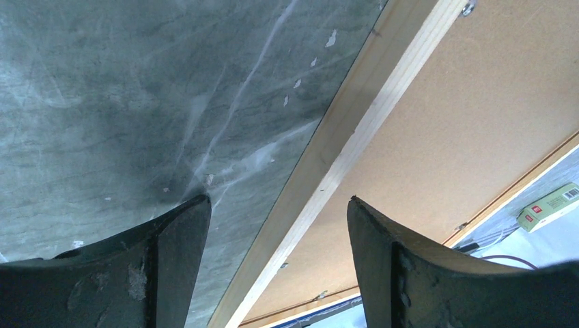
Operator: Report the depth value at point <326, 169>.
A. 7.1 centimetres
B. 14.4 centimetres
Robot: B
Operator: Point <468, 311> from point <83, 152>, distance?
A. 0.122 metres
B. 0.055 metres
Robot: A
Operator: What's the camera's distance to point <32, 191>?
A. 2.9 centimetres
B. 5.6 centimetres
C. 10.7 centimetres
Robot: C
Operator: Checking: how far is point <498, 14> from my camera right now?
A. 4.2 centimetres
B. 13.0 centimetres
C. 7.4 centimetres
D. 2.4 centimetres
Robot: B
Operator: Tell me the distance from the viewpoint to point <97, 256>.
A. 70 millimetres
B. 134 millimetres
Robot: A
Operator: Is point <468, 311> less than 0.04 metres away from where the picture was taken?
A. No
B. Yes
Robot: A
